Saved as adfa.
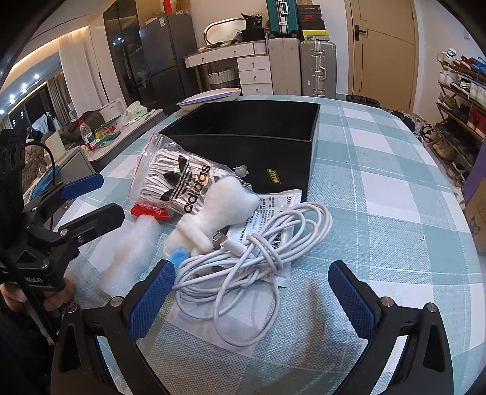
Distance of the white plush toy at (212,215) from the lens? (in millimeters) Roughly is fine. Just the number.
135

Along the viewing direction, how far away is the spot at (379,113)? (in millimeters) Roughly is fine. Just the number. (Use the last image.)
380

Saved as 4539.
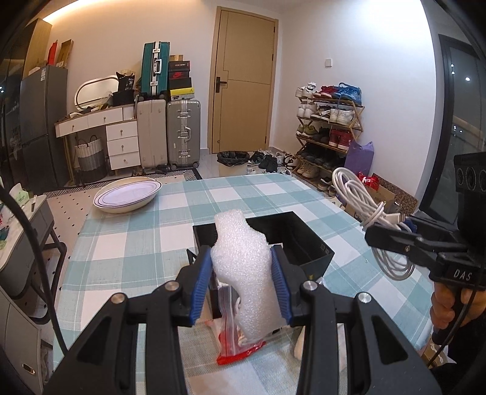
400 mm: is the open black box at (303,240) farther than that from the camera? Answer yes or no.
no

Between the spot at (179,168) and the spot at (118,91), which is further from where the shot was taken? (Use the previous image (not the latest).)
spot at (118,91)

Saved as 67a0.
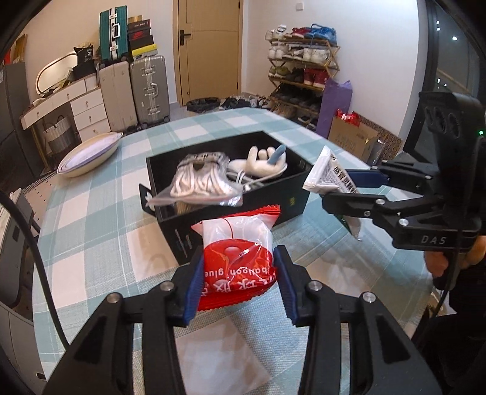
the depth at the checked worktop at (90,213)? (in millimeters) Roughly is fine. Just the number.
235

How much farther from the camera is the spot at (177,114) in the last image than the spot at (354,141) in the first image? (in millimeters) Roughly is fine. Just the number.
1590

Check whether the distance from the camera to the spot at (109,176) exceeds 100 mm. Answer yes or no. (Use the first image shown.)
yes

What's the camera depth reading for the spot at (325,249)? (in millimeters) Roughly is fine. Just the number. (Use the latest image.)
208

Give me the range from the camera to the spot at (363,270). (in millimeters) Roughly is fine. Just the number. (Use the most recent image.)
183

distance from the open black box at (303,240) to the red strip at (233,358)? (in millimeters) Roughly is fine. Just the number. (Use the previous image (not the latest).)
212

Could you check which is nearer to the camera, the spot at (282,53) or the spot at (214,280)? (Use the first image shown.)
spot at (214,280)

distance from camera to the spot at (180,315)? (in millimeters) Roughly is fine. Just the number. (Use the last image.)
64

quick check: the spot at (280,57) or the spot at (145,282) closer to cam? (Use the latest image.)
spot at (145,282)

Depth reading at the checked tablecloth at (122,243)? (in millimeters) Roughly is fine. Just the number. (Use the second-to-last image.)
311

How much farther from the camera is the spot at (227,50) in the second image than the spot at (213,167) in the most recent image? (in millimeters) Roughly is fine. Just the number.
1634

